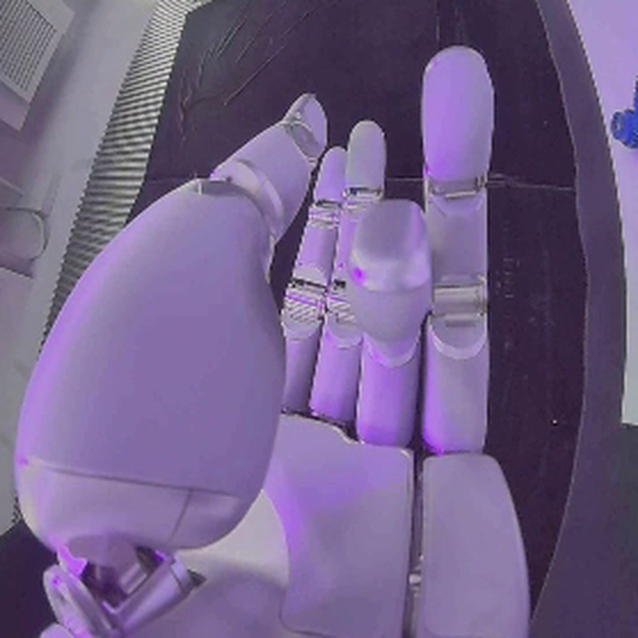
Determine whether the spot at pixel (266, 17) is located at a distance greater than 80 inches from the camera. No.
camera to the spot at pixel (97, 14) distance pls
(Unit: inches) I'd estimate 47.6 inches.
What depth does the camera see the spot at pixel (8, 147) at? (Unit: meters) Roughly 0.958 meters.
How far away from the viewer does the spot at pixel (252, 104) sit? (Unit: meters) It's about 0.870 meters away.
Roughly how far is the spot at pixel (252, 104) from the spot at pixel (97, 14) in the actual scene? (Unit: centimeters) About 158.8 centimeters apart.
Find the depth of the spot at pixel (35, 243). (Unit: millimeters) I'd estimate 1208 millimeters.
